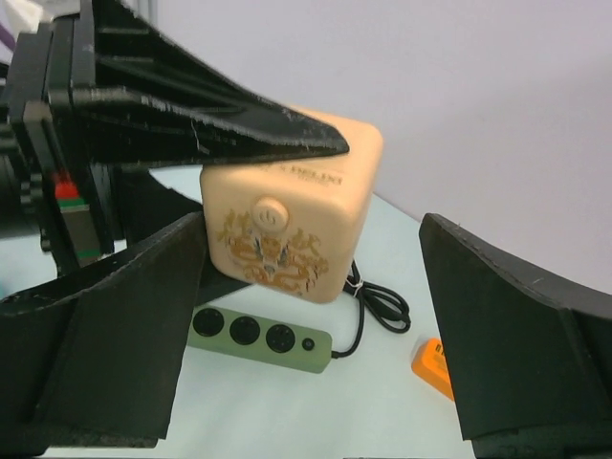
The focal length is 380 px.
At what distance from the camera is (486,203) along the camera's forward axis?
56.5 cm

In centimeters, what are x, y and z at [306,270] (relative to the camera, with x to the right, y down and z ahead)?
(-0.4, 1.4, 12.7)

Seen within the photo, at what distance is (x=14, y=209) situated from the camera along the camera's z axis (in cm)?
11.4

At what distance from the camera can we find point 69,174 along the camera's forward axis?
10.2 centimetres

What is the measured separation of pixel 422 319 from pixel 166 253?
58.2 centimetres

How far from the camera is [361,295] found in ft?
1.899

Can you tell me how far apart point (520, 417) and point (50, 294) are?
104 millimetres

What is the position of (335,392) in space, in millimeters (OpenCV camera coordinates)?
(23, 214, 490)

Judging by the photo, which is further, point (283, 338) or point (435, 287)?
point (283, 338)

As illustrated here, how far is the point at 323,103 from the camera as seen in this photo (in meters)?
0.625

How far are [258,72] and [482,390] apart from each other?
2.183 ft

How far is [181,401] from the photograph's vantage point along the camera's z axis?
0.429m

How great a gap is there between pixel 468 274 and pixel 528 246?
0.536m

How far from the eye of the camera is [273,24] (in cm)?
60.5

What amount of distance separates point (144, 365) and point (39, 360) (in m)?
0.040

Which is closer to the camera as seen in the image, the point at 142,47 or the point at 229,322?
the point at 142,47

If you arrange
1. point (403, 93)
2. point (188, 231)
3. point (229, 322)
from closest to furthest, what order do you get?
point (188, 231) → point (229, 322) → point (403, 93)

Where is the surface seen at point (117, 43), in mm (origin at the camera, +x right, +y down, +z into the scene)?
(-66, -61, 122)

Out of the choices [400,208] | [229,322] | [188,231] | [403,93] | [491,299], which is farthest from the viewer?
[400,208]

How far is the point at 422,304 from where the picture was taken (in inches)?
25.65

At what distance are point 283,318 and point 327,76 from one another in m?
0.384

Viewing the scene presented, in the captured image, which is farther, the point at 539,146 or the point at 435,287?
the point at 539,146

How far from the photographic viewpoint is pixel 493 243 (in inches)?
23.15
